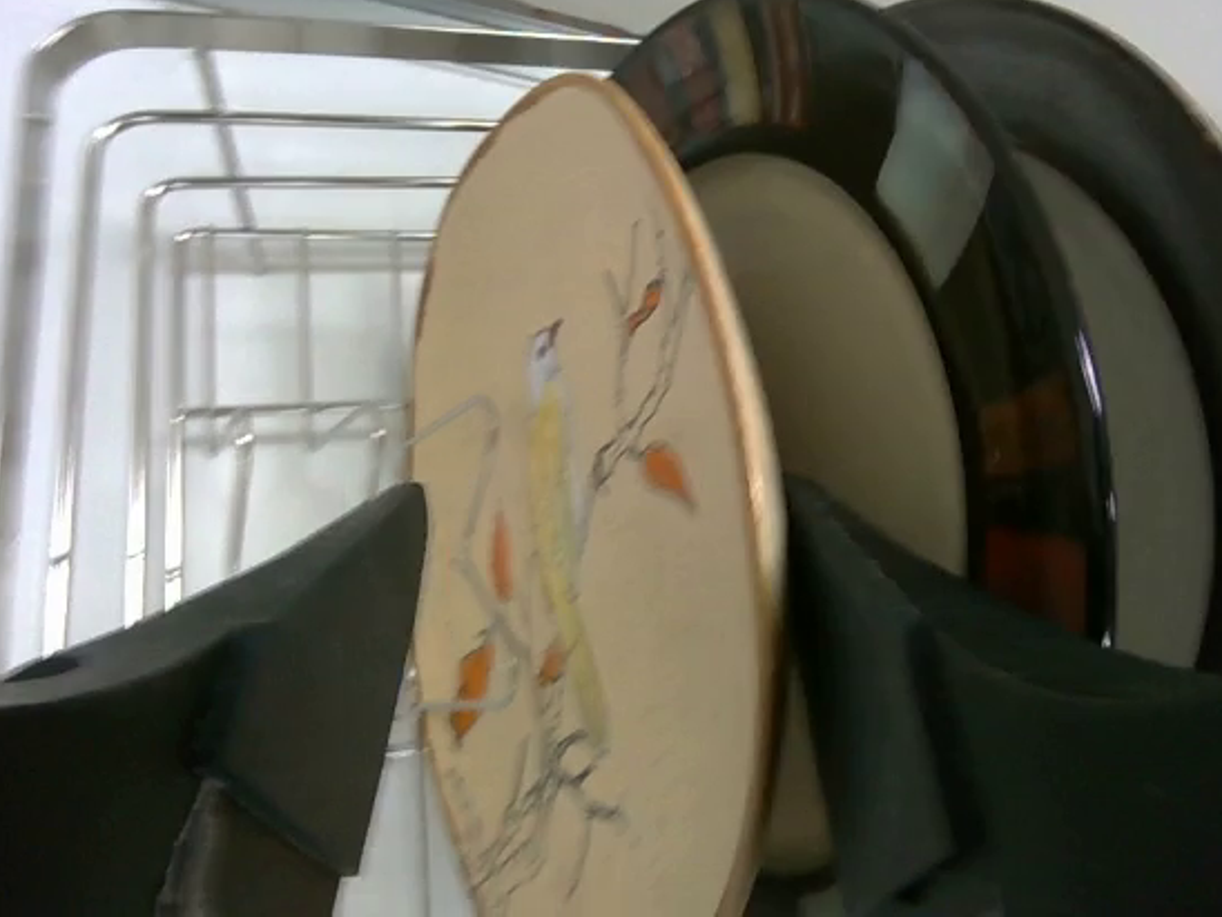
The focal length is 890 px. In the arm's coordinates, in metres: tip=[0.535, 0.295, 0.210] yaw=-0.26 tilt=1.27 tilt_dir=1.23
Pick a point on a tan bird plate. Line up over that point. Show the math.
Tan bird plate: at (585, 516)
Going straight down, the gripper lands at: (563, 548)
Gap right in the picture ≈ 0.003 m
Gap up in the picture ≈ 0.006 m
Picture right, in the arm's axes = (cos(yaw), sin(yaw)) = (cos(-0.26), sin(-0.26)) = (0.966, -0.257)
Picture up, in the arm's axes = (-sin(yaw), cos(yaw)) = (0.257, 0.966)
Move = gap right × picture right + gap up × picture up = 0.003 × (0.966, -0.257) + 0.006 × (0.257, 0.966) = (0.004, 0.005) m
New position = tip + move = (0.535, 0.295) + (0.004, 0.005) = (0.539, 0.300) m
Distance to move = √(0.004² + 0.005²) = 0.006 m
Lined up to begin with (within 0.02 m)? 0.006 < 0.02, so yes
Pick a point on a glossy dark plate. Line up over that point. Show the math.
Glossy dark plate: at (1198, 293)
Going straight down, the gripper lands at: (563, 548)
Gap right in the picture ≈ 0.082 m
Gap up in the picture ≈ 0.024 m
Picture right, in the arm's axes = (cos(yaw), sin(yaw)) = (cos(-0.26), sin(-0.26)) = (0.966, -0.257)
Picture up, in the arm's axes = (-sin(yaw), cos(yaw)) = (0.257, 0.966)
Move = gap right × picture right + gap up × picture up = 0.082 × (0.966, -0.257) + 0.024 × (0.257, 0.966) = (0.085, 0.002) m
New position = tip + move = (0.535, 0.295) + (0.085, 0.002) = (0.620, 0.297) m
Distance to move = √(0.085² + 0.002²) = 0.085 m
Lined up to begin with (within 0.02 m)? 0.085 ≥ 0.02, so no
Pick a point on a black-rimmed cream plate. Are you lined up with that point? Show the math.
Black-rimmed cream plate: at (897, 226)
Going straight down, the gripper lands at: (563, 548)
Gap right in the picture ≈ 0.037 m
Gap up in the picture ≈ 0.035 m
Picture right, in the arm's axes = (cos(yaw), sin(yaw)) = (cos(-0.26), sin(-0.26)) = (0.966, -0.257)
Picture up, in the arm's axes = (-sin(yaw), cos(yaw)) = (0.257, 0.966)
Move = gap right × picture right + gap up × picture up = 0.037 × (0.966, -0.257) + 0.035 × (0.257, 0.966) = (0.045, 0.024) m
New position = tip + move = (0.535, 0.295) + (0.045, 0.024) = (0.580, 0.319) m
Distance to move = √(0.045² + 0.024²) = 0.051 m
Lined up (within 0.02 m)? 0.051 ≥ 0.02, so no
